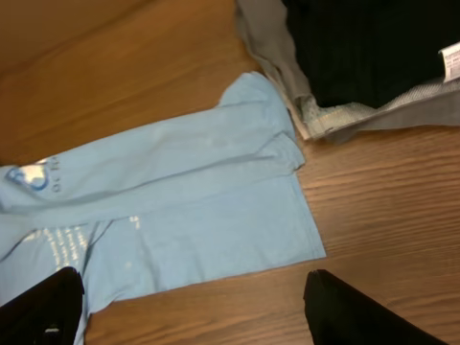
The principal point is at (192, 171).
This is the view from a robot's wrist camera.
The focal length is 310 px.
Starting at the gripper's fingertips, how far do you go along each camera axis (x right, y down, z forward) to get to the white label? Answer in centimetres as x, y, z. (25.3, -14.7, 19.8)
